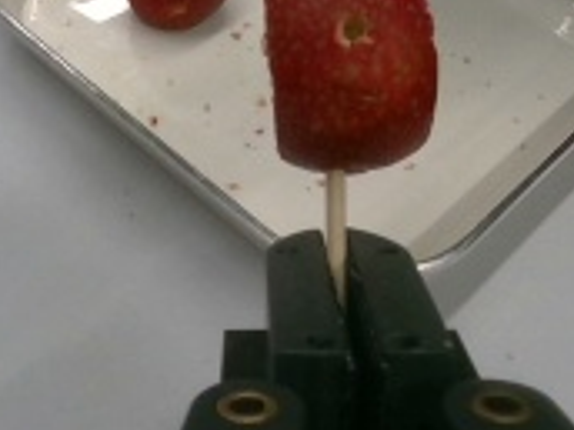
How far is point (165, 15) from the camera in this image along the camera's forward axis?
0.629ft

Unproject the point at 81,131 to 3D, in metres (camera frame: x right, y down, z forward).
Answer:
(-0.051, -0.021, 0.179)

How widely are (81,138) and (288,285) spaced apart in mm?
106

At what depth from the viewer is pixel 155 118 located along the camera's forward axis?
0.592 feet

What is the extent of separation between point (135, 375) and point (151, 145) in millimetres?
48

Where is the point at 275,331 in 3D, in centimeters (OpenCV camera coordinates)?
(-0.1, 1.3, 8.0)

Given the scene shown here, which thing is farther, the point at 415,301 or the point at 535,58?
the point at 535,58

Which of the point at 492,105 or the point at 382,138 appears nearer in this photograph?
the point at 382,138

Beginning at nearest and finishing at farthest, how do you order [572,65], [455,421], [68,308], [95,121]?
[455,421] < [68,308] < [95,121] < [572,65]

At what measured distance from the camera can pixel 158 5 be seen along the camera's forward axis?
7.46 inches

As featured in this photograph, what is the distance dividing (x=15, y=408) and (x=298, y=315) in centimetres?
7.9

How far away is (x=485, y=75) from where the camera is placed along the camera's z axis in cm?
20.3

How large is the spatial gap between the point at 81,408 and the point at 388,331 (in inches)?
3.20

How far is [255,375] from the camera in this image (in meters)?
0.082

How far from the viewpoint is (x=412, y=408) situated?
74mm

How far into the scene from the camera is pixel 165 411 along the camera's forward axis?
0.138 meters

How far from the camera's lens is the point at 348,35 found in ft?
0.283

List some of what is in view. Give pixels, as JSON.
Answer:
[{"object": "thin wooden skewer", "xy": [332, 211]}]
